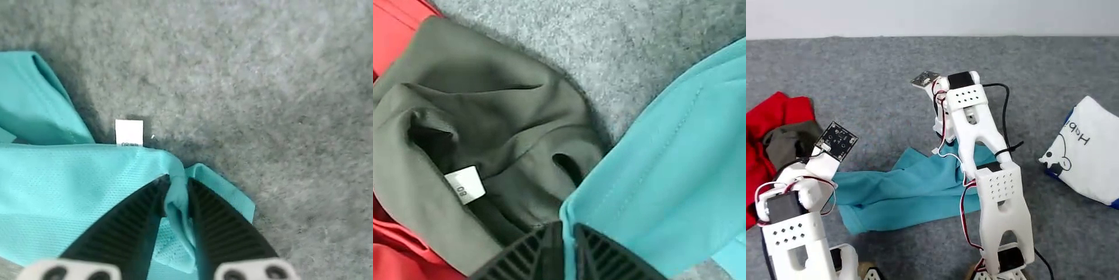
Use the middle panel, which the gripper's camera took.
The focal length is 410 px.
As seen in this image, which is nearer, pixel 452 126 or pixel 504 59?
pixel 452 126

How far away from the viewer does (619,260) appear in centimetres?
10.6

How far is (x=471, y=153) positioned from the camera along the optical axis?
0.640 feet

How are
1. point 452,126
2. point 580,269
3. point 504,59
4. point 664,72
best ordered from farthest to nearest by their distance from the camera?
1. point 504,59
2. point 664,72
3. point 452,126
4. point 580,269

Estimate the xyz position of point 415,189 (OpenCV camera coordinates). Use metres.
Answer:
(-0.060, 0.021, 0.175)

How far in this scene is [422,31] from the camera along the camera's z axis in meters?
0.248

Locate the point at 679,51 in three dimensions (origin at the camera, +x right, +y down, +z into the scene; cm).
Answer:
(6.0, -4.4, 20.2)

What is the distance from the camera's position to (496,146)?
21.2 centimetres

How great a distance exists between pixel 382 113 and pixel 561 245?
0.432 feet

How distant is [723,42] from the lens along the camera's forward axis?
0.193 metres

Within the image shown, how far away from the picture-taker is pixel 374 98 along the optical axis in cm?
24.6

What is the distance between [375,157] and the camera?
192mm

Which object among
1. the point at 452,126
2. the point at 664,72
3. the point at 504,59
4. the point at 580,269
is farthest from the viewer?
the point at 504,59

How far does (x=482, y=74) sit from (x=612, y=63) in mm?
73

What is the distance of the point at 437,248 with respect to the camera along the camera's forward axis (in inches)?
7.51

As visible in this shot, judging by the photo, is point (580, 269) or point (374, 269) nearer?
point (580, 269)

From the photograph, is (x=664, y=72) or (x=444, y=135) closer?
(x=444, y=135)

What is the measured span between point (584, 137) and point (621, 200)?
58 millimetres

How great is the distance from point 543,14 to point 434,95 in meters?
0.075

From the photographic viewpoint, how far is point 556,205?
0.200m

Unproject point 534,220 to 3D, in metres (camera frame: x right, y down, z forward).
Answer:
(-0.012, 0.039, 0.196)

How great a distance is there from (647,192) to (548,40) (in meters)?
0.117

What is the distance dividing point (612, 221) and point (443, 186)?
0.235ft
